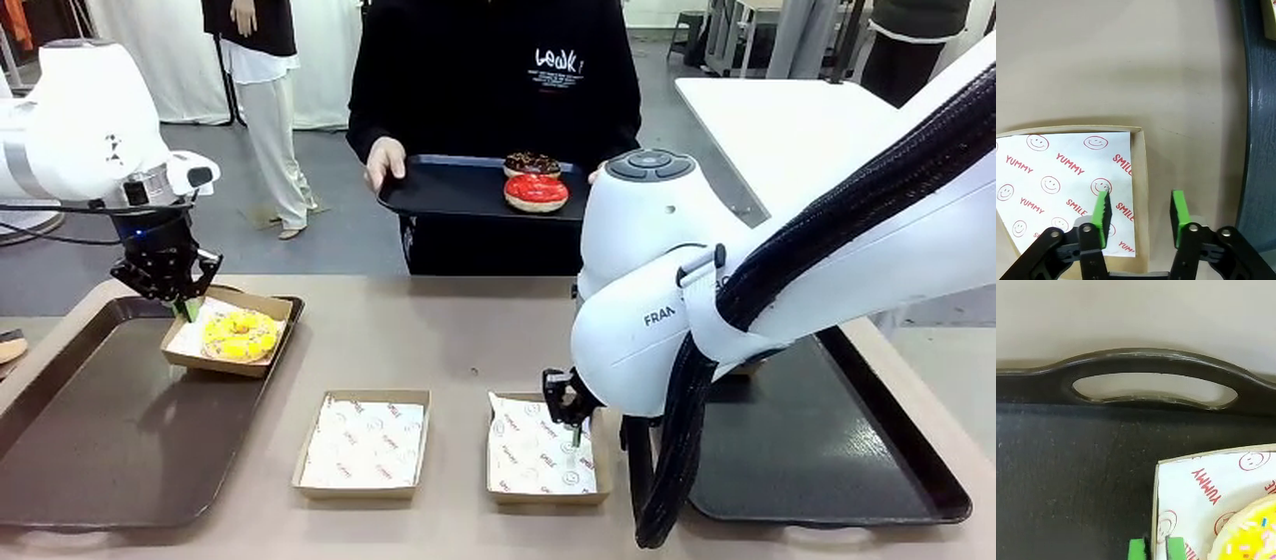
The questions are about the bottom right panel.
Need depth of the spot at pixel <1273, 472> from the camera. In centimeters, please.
It's roughly 16.0 cm from the lens.

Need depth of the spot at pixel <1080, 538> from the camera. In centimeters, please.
It's roughly 19.9 cm from the lens.

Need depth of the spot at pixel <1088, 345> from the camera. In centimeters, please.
It's roughly 18.2 cm from the lens.

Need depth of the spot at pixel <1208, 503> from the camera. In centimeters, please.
It's roughly 15.6 cm from the lens.

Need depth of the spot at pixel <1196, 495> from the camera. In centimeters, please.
It's roughly 15.4 cm from the lens.

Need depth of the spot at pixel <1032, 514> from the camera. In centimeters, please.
It's roughly 19.8 cm from the lens.

